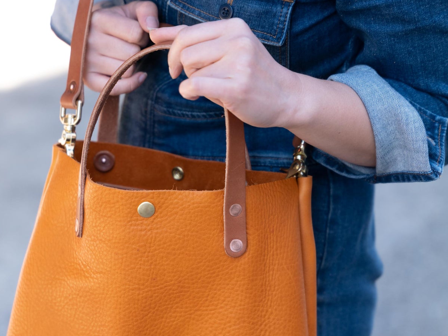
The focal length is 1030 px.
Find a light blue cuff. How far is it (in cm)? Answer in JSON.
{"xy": [389, 124], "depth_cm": 83.3}
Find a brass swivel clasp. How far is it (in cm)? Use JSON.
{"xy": [70, 127], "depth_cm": 90.9}
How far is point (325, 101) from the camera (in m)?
0.814
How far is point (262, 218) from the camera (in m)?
0.852
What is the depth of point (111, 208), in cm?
85.0
